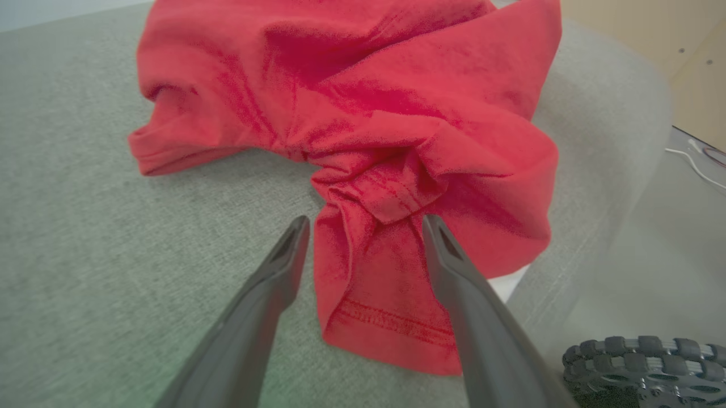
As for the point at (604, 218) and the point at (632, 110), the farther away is the point at (632, 110).
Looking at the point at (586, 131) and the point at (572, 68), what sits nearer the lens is the point at (586, 131).
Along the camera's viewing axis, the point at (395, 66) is 14.3 cm out.
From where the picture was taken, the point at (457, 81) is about 15.3 cm away.
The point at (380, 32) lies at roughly 13.7 cm from the camera.
